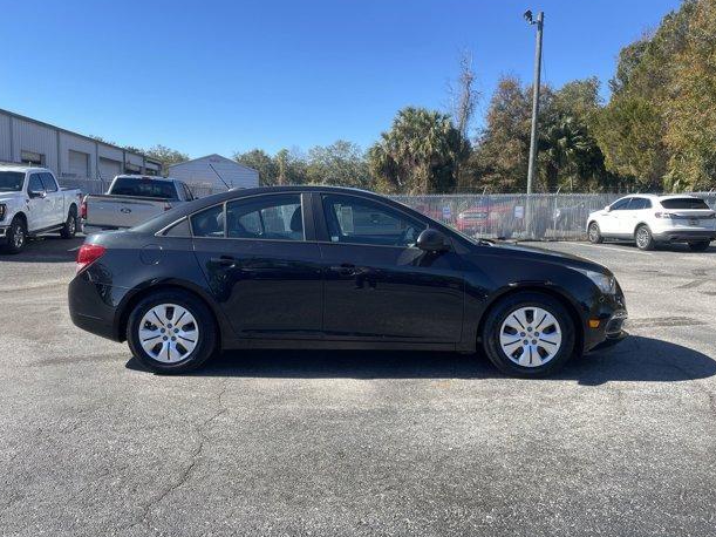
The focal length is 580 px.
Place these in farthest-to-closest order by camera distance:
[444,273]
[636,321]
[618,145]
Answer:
[618,145] > [636,321] > [444,273]

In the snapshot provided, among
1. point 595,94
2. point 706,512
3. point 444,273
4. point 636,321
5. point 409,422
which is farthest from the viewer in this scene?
point 595,94

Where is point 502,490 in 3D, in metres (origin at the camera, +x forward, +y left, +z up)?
(3.13, -0.77, -1.19)

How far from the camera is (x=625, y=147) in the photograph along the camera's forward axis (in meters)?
30.2

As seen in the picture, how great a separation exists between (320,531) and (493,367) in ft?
9.17

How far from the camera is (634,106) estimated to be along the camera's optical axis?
29.5 meters

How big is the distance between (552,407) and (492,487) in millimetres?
1311

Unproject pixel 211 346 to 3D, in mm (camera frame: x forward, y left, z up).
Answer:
(4929, 1239, -659)

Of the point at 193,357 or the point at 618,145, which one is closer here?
the point at 193,357

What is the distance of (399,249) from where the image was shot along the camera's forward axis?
4860 mm

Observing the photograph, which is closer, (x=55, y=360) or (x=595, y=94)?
(x=55, y=360)

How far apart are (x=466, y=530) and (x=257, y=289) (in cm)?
271

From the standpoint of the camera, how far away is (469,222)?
69.3ft

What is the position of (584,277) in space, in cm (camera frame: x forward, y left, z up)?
(489, -190, -7)

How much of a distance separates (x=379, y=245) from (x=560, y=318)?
1619mm

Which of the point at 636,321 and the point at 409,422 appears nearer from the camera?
the point at 409,422

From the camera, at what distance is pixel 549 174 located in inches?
1556

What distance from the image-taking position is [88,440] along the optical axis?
3.67 metres

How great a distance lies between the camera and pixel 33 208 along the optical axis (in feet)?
44.4

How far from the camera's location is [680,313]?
764cm

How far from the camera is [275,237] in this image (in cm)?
497

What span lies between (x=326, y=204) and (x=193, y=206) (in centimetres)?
117

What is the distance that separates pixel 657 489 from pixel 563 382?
1.68m
